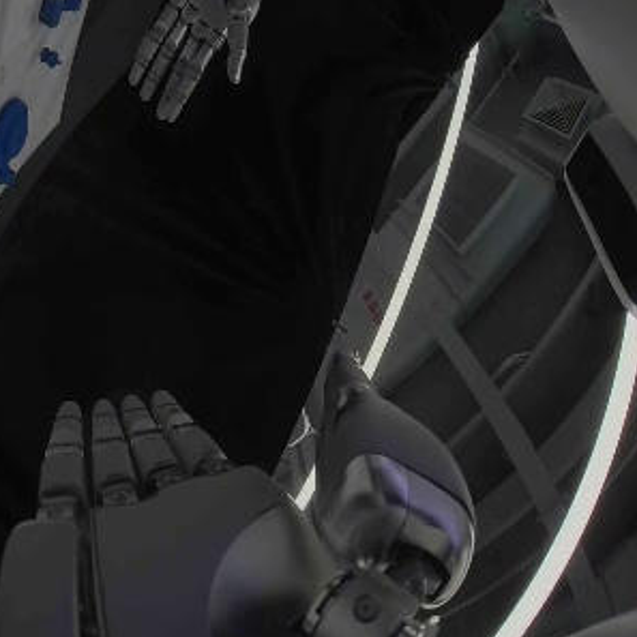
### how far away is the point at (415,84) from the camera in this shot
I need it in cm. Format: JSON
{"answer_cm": 121.7}

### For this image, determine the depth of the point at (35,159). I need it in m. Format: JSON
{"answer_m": 0.251}

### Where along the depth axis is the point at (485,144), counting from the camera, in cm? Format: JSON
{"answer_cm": 225.1}

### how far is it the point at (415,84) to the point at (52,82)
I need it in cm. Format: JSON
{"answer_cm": 145.8}

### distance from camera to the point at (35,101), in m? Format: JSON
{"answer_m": 0.181}

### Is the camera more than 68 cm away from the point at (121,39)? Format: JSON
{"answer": false}

